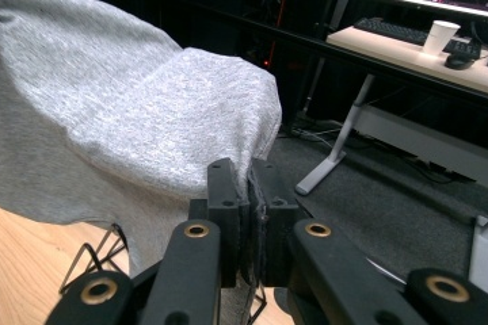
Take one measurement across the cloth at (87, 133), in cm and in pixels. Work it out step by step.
Physical size ≈ 15.5 cm
Endpoints: (42, 221), (146, 21)
Size in the image = √((146 − 42)² + (221 − 21)²) = 225 px
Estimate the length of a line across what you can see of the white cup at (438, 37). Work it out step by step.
Physical size ≈ 6.7 cm
Endpoints: (428, 33), (448, 41)
Size in the image = √((448 − 428)² + (41 − 33)²) = 22 px
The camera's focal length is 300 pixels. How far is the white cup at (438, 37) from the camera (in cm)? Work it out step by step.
Depth = focal length × physical size ÷ size in the image = 300 × 6.7 ÷ 22 = 91.4 cm
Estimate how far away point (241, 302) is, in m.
0.097
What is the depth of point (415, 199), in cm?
154.4
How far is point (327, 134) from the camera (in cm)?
189.1
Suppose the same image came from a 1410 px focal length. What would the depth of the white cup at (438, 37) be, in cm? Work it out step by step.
Depth = focal length × physical size ÷ size in the image = 1410 × 6.7 ÷ 22 = 429.4 cm
